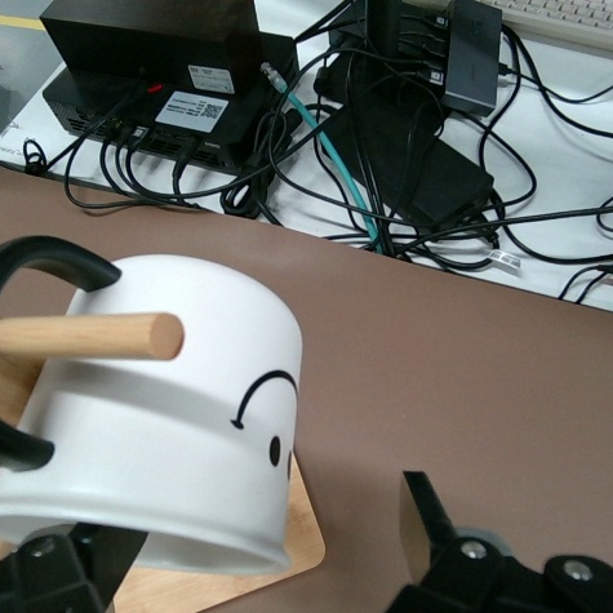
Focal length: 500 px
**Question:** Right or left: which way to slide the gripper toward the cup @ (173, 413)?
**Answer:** left

